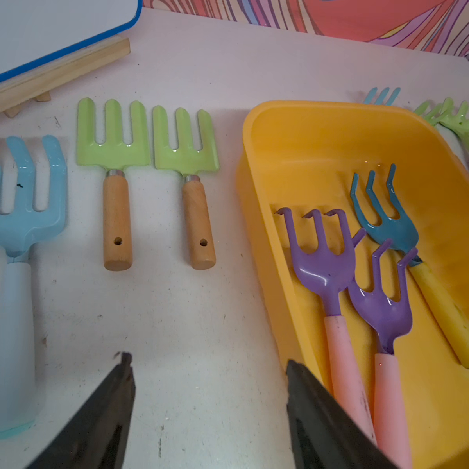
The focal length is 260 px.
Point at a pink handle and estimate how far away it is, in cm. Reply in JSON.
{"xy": [348, 391], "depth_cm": 20.5}
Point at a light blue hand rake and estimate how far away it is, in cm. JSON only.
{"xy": [25, 227], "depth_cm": 21.4}
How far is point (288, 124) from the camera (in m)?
0.269
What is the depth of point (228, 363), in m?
0.214
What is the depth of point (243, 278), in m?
0.246
